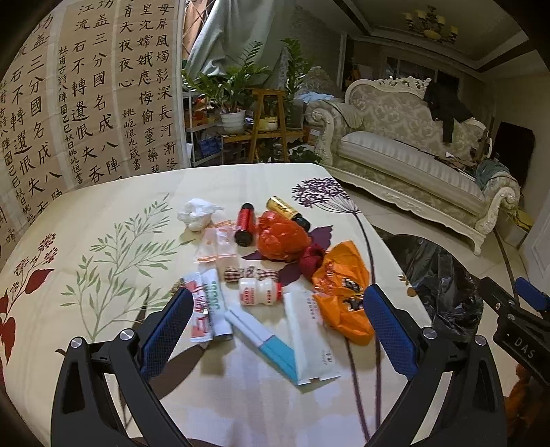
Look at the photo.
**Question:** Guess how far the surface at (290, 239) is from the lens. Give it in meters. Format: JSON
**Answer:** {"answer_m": 0.217}

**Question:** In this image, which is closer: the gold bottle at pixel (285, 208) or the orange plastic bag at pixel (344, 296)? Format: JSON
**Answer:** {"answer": "orange plastic bag"}

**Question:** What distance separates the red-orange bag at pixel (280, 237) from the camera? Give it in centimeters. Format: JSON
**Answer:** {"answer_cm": 21.6}

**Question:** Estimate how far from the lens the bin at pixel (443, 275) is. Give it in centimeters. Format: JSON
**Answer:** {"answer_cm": 35.7}

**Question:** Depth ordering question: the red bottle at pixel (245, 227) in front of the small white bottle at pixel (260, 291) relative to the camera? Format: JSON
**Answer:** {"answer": false}

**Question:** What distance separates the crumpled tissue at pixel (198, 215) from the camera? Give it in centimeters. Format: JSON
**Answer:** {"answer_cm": 24.9}

